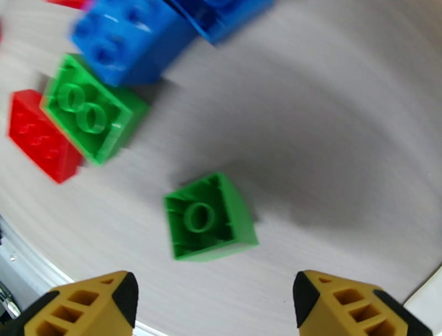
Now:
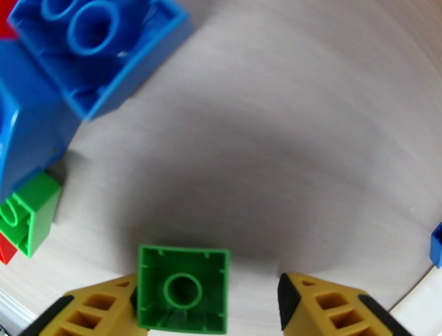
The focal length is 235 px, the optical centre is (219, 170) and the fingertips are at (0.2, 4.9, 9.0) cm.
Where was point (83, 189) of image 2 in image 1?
[167, 113]
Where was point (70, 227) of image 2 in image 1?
[141, 149]
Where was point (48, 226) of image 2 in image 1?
[119, 146]
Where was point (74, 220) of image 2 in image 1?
[148, 141]
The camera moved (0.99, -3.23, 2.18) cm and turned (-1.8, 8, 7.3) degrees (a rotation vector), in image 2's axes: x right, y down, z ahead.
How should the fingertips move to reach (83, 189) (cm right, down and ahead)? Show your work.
Match in image 1: (167, 113)
Lens distortion: small
Without the rotation = (167, 113) rotated by (1.8, -8, -7.3) degrees = (123, 112)
Shift in y = 112 - 189 = -77 px
Pixels from centre = 112 - 170 = -58 px
Depth = (focal length × move down - pixels from centre × move ahead) / shift = (235 × (-3.23) - (-58) × 2.18) / (-77) = (-759.05 - (-126.44)) / (-77) = -632.61 / (-77) = 8.2 cm
Right of the camera ≈ -5.5 cm
Down from the camera ≈ 0.8 cm
From the fingertips = (right, down, depth) - fingertips = (-5.5, 0.8, 8.2) - (0.2, 4.9, 9.0) = (-5.7, -4.1, -0.8) cm
Between the fingers? no
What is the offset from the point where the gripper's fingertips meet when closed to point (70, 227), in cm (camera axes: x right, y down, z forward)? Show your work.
Match in image 1: (141, 149)
Lens distortion: too large to triangulate
Depth ≈ 8.3 cm
Right of the camera ≈ -6.5 cm
Down from the camera ≈ 2.5 cm
From the fingertips = (right, down, depth) - fingertips = (-6.5, 2.5, 8.3) - (0.2, 4.9, 9.0) = (-6.7, -2.4, -0.7) cm
Between the fingers? no
